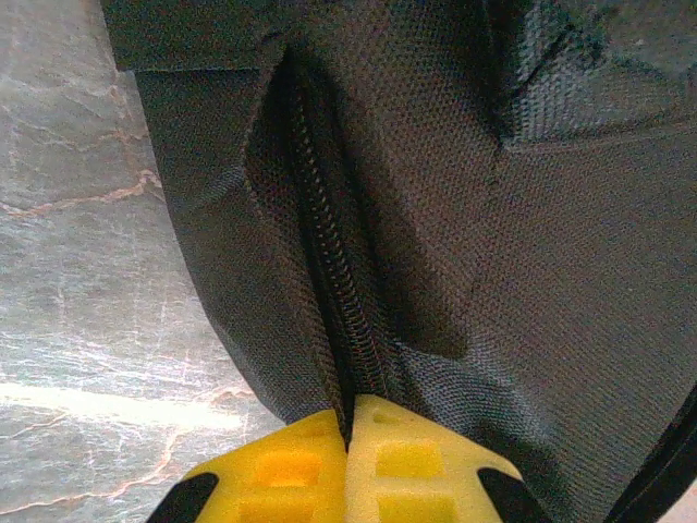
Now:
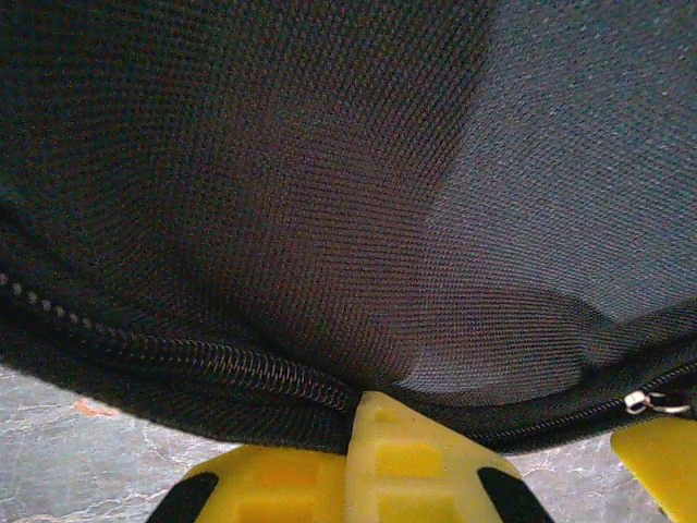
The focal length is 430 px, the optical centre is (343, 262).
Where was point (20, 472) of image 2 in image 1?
out of view
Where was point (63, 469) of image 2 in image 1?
out of view
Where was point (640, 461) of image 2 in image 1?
out of view
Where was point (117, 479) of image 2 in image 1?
out of view
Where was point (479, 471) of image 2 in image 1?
on the gripper
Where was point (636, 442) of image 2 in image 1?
out of view
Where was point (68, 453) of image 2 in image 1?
out of view
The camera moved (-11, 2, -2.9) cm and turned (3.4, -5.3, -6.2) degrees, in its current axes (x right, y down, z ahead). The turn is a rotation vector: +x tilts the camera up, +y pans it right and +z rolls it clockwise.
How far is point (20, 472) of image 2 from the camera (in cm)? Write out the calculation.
Same point in image 1: out of view, so can't triangulate
Estimated depth ≈ 14.4 cm
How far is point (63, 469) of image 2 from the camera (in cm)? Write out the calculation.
Same point in image 1: out of view, so can't triangulate
Estimated depth ≈ 15.0 cm
